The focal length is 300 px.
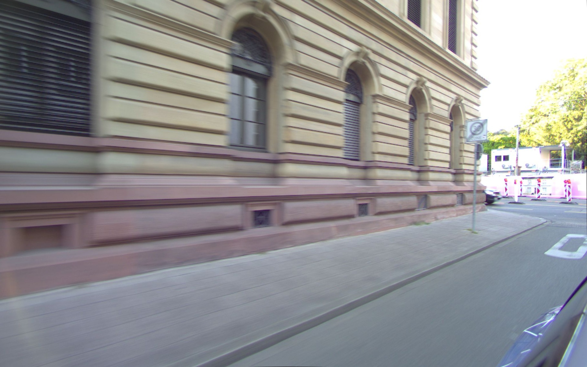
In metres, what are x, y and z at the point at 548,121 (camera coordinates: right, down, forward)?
(40.85, -8.93, 47.83)

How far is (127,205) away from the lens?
4.29m

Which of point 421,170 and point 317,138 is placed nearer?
point 317,138

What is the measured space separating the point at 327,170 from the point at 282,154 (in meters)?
1.31

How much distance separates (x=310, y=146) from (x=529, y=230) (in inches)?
297

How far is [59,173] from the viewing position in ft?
13.5

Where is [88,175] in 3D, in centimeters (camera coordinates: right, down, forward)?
(-287, -7, 433)

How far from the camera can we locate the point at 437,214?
34.4ft

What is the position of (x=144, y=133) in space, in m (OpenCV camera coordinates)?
(-2.16, -0.67, 4.52)

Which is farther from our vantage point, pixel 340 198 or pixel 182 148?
pixel 340 198

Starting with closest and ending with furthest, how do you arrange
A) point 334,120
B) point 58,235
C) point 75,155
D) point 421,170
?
point 58,235
point 75,155
point 334,120
point 421,170

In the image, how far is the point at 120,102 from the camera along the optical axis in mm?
4272

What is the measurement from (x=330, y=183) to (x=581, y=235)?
7.18 m

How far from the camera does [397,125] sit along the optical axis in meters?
9.24

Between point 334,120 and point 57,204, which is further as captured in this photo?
point 334,120

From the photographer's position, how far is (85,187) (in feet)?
13.0

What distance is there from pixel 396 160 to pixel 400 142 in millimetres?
571

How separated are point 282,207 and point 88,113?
3.57 metres

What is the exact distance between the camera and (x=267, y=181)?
6299 millimetres

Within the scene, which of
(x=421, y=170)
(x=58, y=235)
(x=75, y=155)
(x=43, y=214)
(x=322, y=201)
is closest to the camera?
(x=43, y=214)

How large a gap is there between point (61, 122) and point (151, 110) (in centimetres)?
124

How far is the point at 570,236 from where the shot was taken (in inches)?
321

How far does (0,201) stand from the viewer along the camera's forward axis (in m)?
3.35
